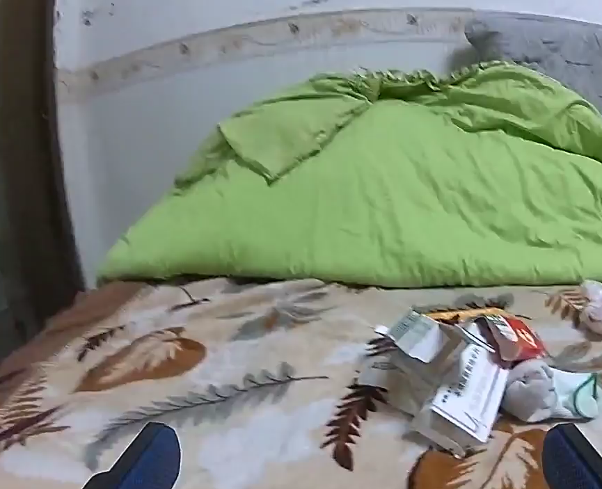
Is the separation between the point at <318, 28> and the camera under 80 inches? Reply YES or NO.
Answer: YES
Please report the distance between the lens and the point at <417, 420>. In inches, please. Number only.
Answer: 11.4
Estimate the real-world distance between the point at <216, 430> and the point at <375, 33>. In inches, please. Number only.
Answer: 39.2
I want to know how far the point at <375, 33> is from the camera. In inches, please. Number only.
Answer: 39.2
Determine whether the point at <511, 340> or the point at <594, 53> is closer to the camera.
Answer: point at <511, 340>
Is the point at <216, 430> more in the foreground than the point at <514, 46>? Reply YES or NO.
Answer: YES
